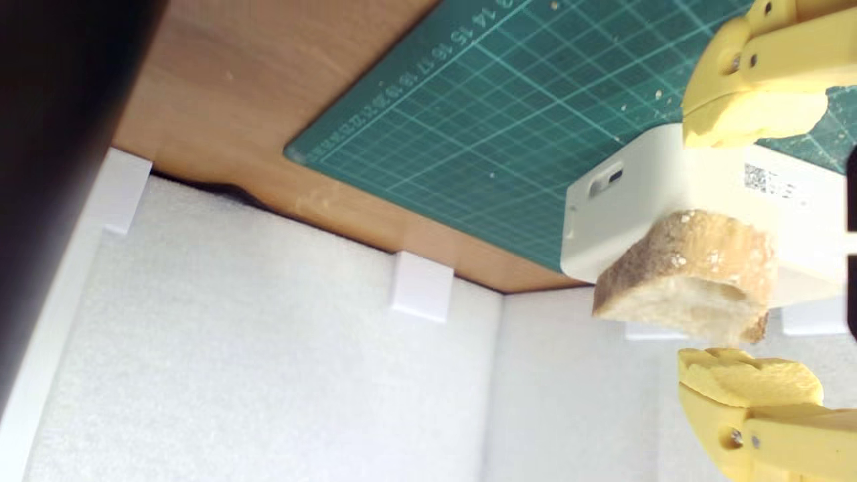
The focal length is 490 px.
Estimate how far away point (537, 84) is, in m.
0.259
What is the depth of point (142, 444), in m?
0.414
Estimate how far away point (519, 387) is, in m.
0.603
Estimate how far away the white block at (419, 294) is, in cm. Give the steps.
Real span ~ 6.9 cm
Opposite edges: (416, 316), (425, 258)
Span in the image = sqrt((425 - 416)**2 + (316 - 258)**2) = 59 px
Distance from the camera = focal length * real span / span in the image = 490 * 6.9 / 59 = 57.3 cm
